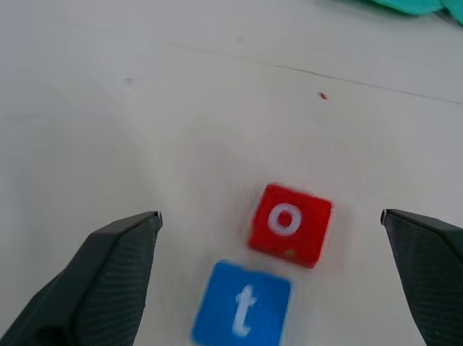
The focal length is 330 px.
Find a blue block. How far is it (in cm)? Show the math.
Pixel: (240, 317)
Endpoints: (203, 300), (283, 323)
Size in the image = √((283 − 203)² + (323 − 300)²) = 83 px
Actual size ≈ 3.3 cm
Distance = focal length × actual size / size in the image = 330 × 3.3 / 83 = 13.1 cm
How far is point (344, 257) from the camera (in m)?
0.141
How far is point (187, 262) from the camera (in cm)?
14.2
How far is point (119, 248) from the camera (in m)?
0.074
